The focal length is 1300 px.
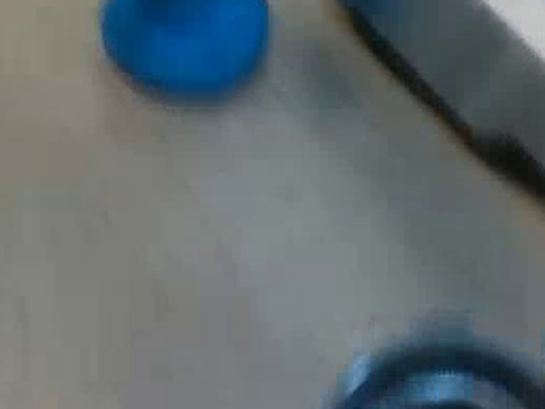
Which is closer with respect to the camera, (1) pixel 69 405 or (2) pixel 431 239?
(1) pixel 69 405

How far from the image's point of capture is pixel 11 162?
1.221 ft

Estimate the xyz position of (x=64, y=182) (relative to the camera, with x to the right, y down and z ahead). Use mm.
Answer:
(-59, -6, 369)

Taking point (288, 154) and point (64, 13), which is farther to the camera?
point (64, 13)

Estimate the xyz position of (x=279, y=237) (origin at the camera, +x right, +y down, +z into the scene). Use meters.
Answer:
(0.002, 0.009, 0.360)

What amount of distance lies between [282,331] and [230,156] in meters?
0.057

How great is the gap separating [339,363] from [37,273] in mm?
86

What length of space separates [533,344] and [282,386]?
0.218 feet

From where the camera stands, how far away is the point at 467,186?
14.51 inches

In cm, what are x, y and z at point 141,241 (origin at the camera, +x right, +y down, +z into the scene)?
(-3.6, 1.0, 35.9)

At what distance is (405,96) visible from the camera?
385mm

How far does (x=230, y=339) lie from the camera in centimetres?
34.4

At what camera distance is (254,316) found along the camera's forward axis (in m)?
0.347

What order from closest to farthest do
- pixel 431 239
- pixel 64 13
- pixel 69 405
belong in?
1. pixel 69 405
2. pixel 431 239
3. pixel 64 13

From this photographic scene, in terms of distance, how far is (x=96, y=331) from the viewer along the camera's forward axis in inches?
13.56

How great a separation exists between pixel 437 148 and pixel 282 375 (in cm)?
8.4

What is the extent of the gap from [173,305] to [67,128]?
6.7 centimetres

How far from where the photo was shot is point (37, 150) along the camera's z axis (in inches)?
14.74

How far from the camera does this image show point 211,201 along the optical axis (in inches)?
14.40

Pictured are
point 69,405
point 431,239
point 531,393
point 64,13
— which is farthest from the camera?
point 64,13

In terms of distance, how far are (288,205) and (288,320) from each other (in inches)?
1.42

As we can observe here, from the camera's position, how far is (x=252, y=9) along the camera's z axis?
374 millimetres

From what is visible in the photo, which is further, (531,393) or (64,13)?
(64,13)
